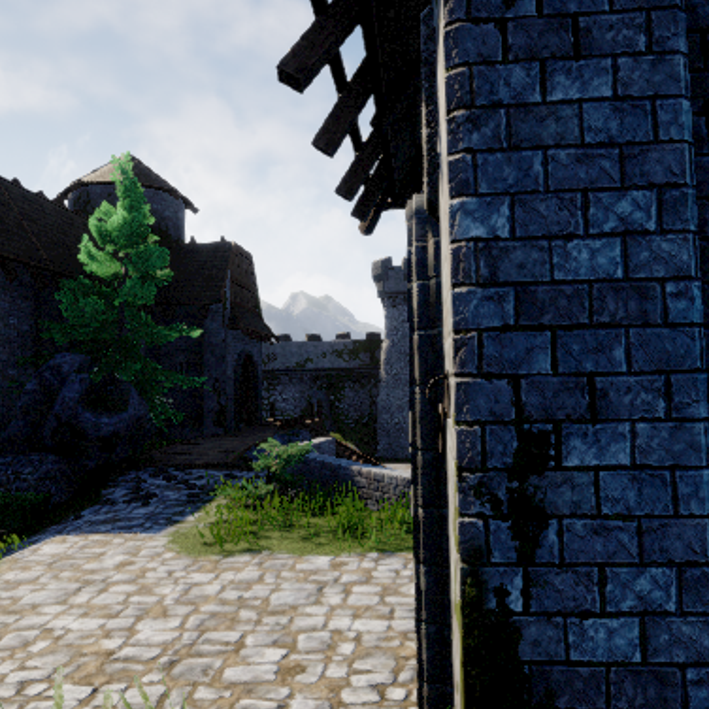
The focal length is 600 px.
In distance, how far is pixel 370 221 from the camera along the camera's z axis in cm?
864

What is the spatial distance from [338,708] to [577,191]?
3.81 metres

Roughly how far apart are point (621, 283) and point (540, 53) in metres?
1.01

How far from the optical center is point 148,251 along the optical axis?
59.7 ft

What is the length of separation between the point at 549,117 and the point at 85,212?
3017 centimetres

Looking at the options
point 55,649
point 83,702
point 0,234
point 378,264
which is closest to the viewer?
point 83,702

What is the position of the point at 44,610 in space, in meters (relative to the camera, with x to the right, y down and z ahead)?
(-3.23, 2.66, 6.47)

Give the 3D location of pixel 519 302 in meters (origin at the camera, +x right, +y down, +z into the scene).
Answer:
(0.67, -0.21, 2.42)

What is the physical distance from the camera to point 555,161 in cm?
243

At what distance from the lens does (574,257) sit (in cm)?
240

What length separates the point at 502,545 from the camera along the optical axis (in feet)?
7.85

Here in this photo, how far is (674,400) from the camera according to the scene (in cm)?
234

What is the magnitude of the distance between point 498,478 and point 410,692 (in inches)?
113

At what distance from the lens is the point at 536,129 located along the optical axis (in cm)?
244

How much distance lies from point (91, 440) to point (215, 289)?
42.9 ft

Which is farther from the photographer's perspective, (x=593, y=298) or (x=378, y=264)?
(x=378, y=264)

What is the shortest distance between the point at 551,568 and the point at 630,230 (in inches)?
54.3

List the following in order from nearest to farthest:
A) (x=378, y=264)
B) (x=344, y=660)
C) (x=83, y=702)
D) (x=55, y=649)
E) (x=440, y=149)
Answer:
1. (x=440, y=149)
2. (x=83, y=702)
3. (x=344, y=660)
4. (x=55, y=649)
5. (x=378, y=264)

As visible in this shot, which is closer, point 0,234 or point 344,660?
point 344,660

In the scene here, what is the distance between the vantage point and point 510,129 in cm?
245

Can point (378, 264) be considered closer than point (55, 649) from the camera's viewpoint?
No

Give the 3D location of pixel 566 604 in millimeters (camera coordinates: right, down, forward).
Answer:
(833, 975, 2356)

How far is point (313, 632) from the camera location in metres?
5.63
